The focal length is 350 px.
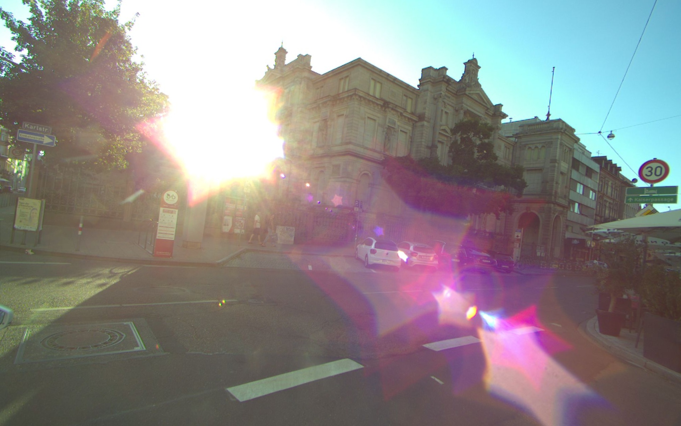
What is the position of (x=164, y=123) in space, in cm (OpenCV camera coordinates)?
(-2735, -1468, 5388)

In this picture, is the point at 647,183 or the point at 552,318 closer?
the point at 647,183

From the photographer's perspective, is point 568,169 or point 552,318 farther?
point 568,169

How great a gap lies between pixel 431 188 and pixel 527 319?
2144 cm

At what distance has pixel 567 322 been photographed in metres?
9.69

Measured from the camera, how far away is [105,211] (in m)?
16.1

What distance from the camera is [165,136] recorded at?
173ft

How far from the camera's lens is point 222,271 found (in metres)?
10.5

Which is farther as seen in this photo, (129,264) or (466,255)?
(466,255)

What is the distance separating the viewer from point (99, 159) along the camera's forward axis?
1691 centimetres

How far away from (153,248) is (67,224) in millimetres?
5571

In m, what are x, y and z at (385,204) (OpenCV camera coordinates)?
(4.40, -1.78, 35.46)

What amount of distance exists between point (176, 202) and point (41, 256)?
3.56 meters

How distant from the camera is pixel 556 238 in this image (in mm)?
49737

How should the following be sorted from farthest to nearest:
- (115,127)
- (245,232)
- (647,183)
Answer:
(245,232) → (115,127) → (647,183)

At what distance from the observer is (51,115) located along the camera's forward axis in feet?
47.3

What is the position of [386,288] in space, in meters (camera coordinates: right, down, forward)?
(1.37, 1.97, 10.91)

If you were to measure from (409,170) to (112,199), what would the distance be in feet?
76.2

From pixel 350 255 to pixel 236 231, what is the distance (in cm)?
669

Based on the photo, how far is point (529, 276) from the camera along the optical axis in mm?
25549

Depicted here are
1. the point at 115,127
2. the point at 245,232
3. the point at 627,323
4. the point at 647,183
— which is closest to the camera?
the point at 647,183

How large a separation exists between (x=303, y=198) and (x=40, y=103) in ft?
81.5

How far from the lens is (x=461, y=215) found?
94.0 ft
